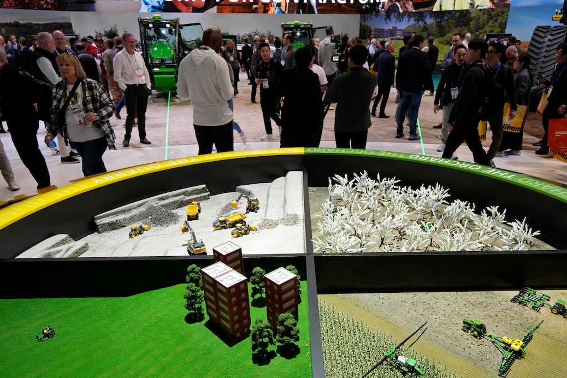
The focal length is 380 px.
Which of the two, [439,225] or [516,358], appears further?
[439,225]

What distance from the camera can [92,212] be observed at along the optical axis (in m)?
3.31

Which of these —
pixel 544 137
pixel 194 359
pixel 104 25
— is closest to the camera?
pixel 194 359

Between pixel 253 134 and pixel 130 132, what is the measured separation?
6.92 ft

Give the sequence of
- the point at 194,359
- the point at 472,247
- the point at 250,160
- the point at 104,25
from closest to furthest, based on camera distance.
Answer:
the point at 194,359
the point at 472,247
the point at 250,160
the point at 104,25

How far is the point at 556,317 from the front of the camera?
2114 millimetres

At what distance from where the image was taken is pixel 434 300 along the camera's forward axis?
7.60 ft

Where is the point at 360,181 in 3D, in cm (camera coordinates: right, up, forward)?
(78, 7, 379)

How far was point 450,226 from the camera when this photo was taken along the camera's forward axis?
315 centimetres

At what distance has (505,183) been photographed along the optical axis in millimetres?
3201

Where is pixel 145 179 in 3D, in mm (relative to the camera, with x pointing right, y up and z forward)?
(-1244, 75, 3615)

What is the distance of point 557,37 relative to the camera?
25.6 feet

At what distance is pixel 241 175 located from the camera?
4102 mm

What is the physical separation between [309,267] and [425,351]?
760 mm

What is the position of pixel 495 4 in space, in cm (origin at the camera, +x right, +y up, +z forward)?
(632, 545, 1131)

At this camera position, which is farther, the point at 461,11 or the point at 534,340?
the point at 461,11

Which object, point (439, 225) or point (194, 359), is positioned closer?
point (194, 359)

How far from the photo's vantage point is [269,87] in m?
6.37

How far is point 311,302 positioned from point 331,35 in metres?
9.73

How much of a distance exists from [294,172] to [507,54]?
455 centimetres

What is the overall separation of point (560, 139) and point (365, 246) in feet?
11.9

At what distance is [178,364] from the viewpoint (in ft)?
5.61

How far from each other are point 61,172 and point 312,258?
4.62 metres
